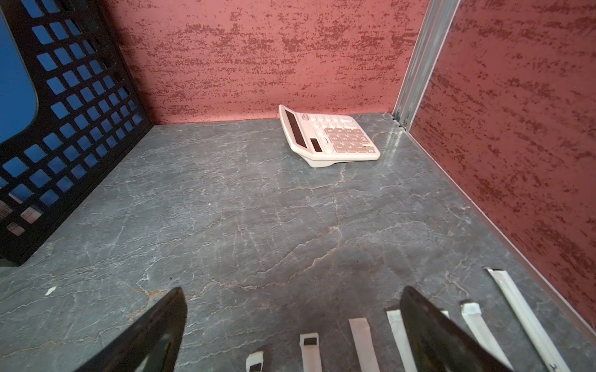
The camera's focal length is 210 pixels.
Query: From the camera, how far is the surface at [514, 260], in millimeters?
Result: 213 millimeters or so.
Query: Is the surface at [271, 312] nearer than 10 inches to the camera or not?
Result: yes
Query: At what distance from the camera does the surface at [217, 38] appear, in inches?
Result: Close to 13.4 inches.
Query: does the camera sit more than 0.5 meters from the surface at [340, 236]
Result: no
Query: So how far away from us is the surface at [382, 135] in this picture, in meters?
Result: 0.372 meters or so.
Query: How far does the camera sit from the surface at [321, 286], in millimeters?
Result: Somewhere near 193 millimeters.
